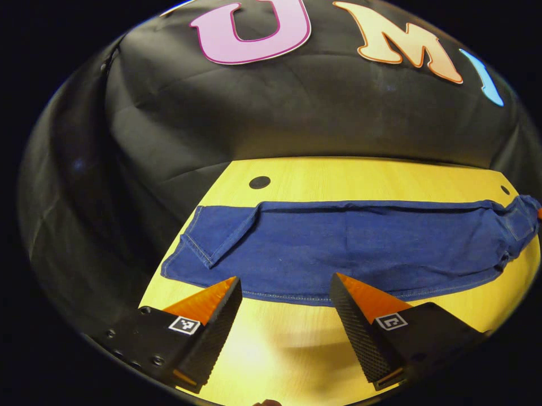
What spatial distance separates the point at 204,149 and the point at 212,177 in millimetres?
121

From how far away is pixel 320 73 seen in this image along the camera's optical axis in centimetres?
28.0

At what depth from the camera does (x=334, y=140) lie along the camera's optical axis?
0.422 metres

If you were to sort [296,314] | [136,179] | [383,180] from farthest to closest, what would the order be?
[136,179], [383,180], [296,314]

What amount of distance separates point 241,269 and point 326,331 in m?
0.162

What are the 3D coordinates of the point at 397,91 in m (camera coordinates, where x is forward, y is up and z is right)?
(0.253, 0.294, 0.279)

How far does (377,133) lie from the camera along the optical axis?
36.5 cm

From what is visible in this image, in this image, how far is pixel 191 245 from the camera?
1.047 ft

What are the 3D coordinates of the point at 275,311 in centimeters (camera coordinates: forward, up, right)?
(19.8, -16.2, 0.3)

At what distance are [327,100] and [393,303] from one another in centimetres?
42.8

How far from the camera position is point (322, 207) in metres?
0.321

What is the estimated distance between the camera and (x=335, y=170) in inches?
16.97

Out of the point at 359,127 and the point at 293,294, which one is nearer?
the point at 293,294

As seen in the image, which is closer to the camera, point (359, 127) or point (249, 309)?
point (249, 309)

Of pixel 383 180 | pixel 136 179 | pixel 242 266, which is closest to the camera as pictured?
pixel 242 266

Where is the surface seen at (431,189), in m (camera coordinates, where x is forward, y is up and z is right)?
(0.303, 0.041, 0.378)

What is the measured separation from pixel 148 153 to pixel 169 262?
47.1 centimetres

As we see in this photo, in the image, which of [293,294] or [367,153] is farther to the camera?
[367,153]

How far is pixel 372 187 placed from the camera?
35.2 centimetres

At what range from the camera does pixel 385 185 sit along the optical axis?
350 millimetres

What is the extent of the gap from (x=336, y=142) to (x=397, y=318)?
45.9cm

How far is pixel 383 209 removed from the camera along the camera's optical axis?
0.285 m

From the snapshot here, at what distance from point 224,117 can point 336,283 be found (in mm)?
486
